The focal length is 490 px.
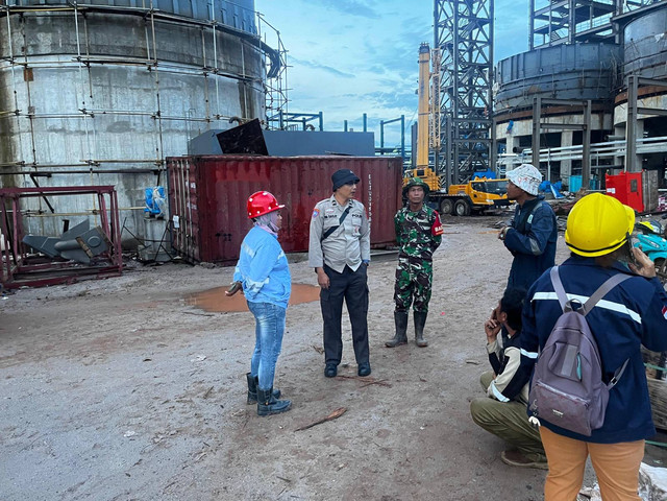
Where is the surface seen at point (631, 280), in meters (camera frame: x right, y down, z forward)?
(1.17, 0.12, 1.93)

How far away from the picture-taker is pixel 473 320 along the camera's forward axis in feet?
21.5

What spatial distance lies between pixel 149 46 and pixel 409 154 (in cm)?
4244

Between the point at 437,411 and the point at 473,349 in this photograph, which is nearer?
the point at 437,411

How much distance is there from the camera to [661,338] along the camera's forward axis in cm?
193

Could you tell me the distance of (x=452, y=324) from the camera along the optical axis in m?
6.45

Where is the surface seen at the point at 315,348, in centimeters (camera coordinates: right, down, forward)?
(-21, 112, 566)

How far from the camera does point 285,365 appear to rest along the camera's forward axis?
5105 millimetres

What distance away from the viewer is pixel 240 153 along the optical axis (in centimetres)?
1311

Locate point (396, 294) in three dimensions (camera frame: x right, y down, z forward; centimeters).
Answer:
(70, 49, 548)

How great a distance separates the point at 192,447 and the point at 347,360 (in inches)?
80.9

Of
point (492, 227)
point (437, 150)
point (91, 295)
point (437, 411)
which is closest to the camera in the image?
point (437, 411)

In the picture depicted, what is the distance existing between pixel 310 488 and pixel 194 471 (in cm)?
80

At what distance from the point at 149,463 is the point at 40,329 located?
15.4ft

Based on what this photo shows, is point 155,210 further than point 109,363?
Yes

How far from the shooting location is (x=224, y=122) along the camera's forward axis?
17625 millimetres

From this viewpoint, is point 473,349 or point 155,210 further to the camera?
point 155,210

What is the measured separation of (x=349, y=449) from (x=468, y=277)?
6.79 metres

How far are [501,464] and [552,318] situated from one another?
1579 millimetres

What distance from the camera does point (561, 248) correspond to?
12.8 m

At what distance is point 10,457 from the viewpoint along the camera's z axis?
3.47 metres

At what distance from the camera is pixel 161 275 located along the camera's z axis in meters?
11.2

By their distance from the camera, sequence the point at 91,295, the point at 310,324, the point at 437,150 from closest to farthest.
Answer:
the point at 310,324
the point at 91,295
the point at 437,150
